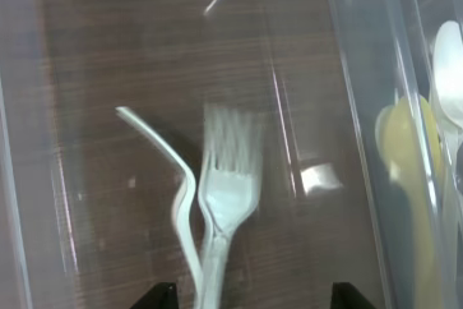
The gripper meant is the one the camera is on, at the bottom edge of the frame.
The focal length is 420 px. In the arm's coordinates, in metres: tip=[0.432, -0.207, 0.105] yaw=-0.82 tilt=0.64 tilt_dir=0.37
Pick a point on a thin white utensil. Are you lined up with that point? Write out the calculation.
Thin white utensil: at (183, 203)
Spot straight below the gripper: (193, 252)
Gap right in the picture ≈ -0.006 m
Gap up in the picture ≈ 0.025 m
Picture right, in the arm's axes = (cos(yaw), sin(yaw)) = (cos(-0.82), sin(-0.82)) = (0.682, -0.731)
Picture up, in the arm's axes = (-sin(yaw), cos(yaw)) = (0.731, 0.682)
Move = gap right · picture right + gap up · picture up = -0.006 · (0.682, -0.731) + 0.025 · (0.731, 0.682) = (0.014, 0.021) m
Goal = tip + move = (0.432, -0.207) + (0.014, 0.021) = (0.446, -0.186) m
Length of the move = √(0.014² + 0.021²) = 0.025 m
Lined up (within 0.02 m)? 0.025 ≥ 0.02, so no
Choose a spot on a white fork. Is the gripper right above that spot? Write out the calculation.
White fork: at (234, 130)
Spot straight below the gripper: (193, 252)
Gap right in the picture ≈ 0.020 m
Gap up in the picture ≈ 0.062 m
Picture right, in the arm's axes = (cos(yaw), sin(yaw)) = (cos(-0.82), sin(-0.82)) = (0.682, -0.731)
Picture up, in the arm's axes = (-sin(yaw), cos(yaw)) = (0.731, 0.682)
Move = gap right · picture right + gap up · picture up = 0.020 · (0.682, -0.731) + 0.062 · (0.731, 0.682) = (0.059, 0.028) m
Goal = tip + move = (0.432, -0.207) + (0.059, 0.028) = (0.491, -0.179) m
Length of the move = √(0.059² + 0.028²) = 0.065 m
Lined up (within 0.02 m)? 0.065 ≥ 0.02, so no
